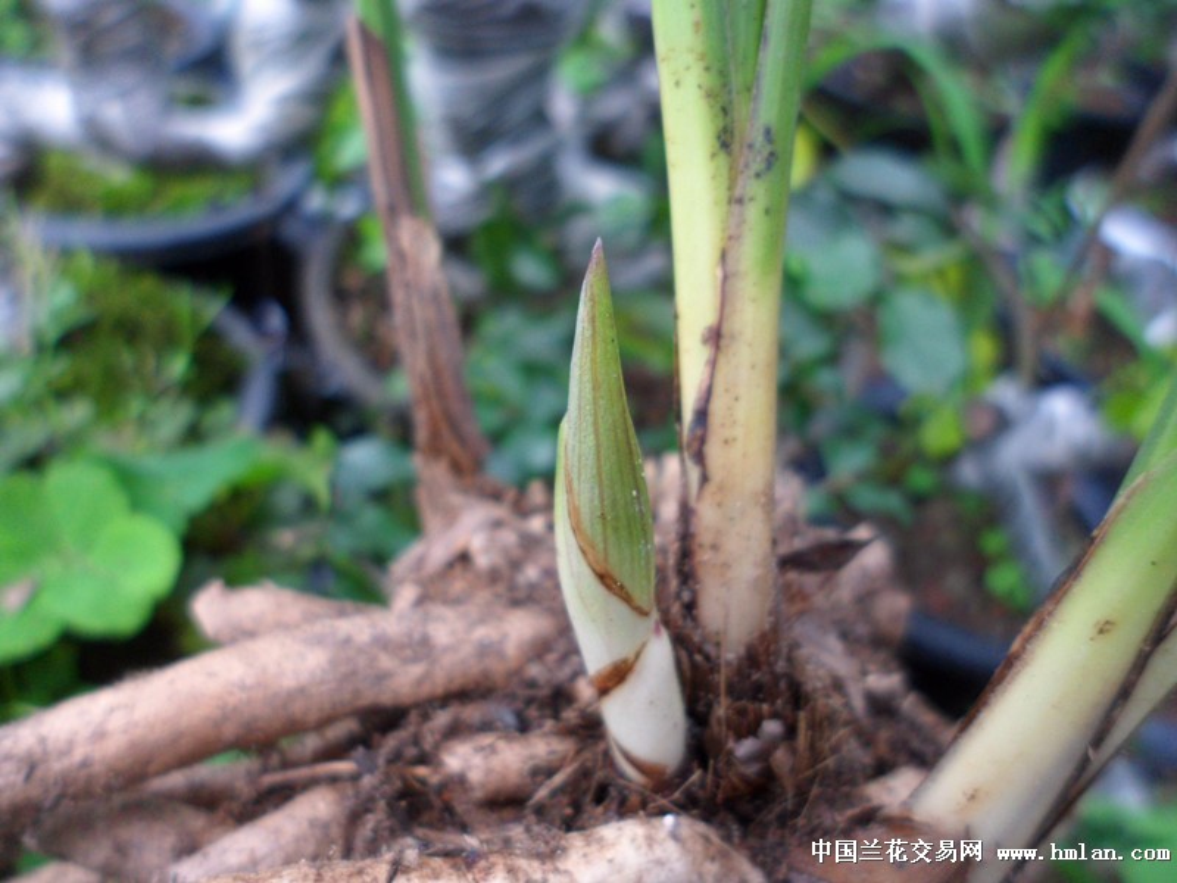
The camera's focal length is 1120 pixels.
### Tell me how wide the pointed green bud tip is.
0.6 cm

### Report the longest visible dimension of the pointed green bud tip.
2.9 cm

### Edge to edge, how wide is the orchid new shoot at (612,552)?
0.8 cm

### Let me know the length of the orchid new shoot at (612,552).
4.5 cm

